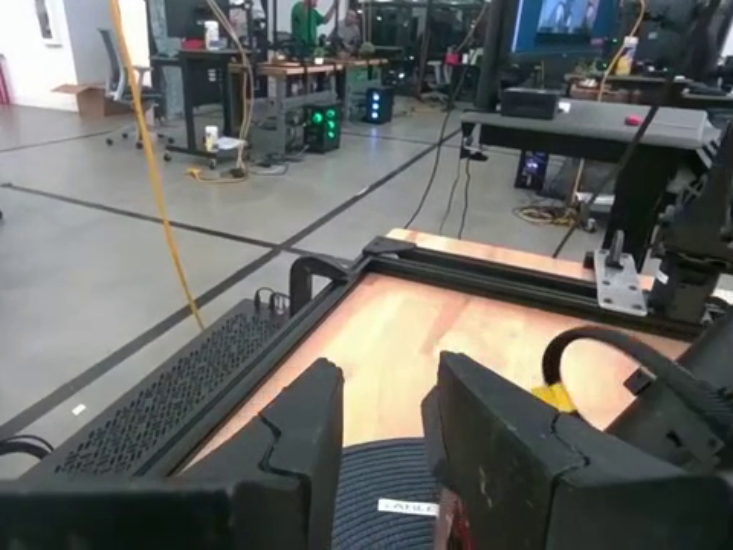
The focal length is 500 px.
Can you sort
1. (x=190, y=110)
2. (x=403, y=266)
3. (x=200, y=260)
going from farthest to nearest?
(x=190, y=110), (x=200, y=260), (x=403, y=266)

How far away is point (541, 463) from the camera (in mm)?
62

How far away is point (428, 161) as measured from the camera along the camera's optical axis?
4.780 metres

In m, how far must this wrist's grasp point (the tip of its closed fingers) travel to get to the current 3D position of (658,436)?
0.133

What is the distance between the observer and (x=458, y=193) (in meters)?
3.917

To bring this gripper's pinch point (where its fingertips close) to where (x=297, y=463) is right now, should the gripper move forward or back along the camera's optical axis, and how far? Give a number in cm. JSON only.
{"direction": "back", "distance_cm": 5.0}

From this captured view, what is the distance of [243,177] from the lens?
154.91 inches

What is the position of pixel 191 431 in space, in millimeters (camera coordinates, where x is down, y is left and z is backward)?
(118, 132, -363)

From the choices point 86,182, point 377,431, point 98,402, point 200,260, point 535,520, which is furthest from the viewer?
point 86,182

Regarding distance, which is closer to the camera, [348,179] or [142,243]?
[142,243]

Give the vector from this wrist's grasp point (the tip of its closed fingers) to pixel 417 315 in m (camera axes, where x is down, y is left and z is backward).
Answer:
(0.026, -0.053, -0.461)

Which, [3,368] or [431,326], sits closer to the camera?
[431,326]

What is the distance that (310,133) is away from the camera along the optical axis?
4776 mm

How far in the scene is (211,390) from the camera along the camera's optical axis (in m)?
0.403

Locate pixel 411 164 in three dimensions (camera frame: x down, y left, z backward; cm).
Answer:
(-104.3, -41.6, -470.0)

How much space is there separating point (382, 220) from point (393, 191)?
65.4 cm

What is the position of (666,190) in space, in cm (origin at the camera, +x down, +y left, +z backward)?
(-16.0, -56.6, -96.2)

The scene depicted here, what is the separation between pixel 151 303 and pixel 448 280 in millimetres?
1848

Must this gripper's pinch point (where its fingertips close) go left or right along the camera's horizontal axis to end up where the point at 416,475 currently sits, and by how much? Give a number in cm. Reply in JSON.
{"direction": "right", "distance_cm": 3.1}

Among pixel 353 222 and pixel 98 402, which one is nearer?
pixel 98 402

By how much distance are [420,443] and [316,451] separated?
13.22 inches

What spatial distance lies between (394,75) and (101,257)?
4321mm

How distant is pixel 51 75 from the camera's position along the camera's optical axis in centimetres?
539.6

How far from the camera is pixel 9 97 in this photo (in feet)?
18.183

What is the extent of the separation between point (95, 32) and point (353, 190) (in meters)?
3.455

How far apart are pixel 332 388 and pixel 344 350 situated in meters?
0.416

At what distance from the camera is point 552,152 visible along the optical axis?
1042 millimetres
